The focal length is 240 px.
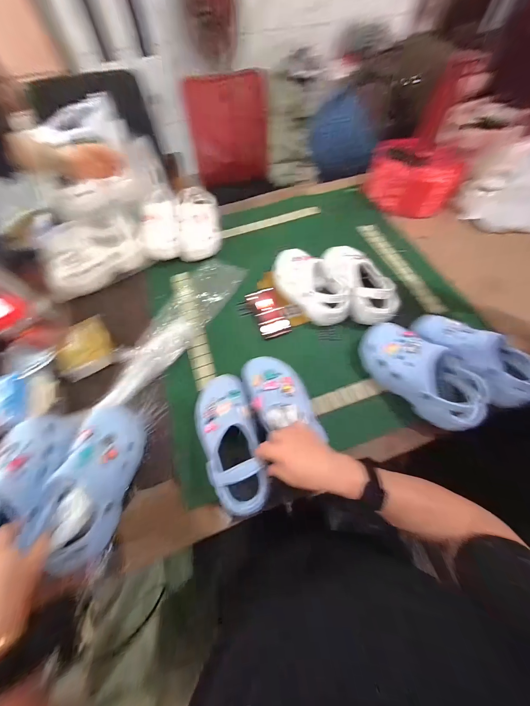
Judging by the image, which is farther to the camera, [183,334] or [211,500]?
[183,334]

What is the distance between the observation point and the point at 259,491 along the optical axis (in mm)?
427

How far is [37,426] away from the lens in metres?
0.47

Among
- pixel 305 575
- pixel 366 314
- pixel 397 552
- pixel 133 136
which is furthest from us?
pixel 133 136

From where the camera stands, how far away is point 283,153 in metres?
1.99

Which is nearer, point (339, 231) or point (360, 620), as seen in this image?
point (360, 620)

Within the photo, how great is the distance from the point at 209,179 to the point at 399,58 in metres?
1.28

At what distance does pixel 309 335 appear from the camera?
2.245 ft

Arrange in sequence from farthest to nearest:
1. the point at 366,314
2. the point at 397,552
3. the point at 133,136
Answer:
the point at 133,136 > the point at 366,314 > the point at 397,552

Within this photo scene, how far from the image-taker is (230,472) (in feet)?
1.26

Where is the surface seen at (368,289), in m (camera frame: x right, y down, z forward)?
(0.248, -0.152, 0.580)

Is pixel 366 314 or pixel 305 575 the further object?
pixel 366 314

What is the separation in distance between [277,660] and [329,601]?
4.96 inches

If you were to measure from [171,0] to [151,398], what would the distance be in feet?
7.37

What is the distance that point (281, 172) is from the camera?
2082mm

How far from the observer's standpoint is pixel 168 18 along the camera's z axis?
140.7cm

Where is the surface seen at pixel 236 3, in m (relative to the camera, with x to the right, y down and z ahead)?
(-0.156, -1.947, 1.345)

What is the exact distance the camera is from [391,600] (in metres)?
0.40

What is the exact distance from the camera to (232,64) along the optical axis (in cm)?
154.4

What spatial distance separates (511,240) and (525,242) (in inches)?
1.91

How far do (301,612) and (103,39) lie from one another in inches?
116.89

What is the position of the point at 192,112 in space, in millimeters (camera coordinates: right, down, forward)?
(-435, -1444, 1446)

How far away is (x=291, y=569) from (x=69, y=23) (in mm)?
2990
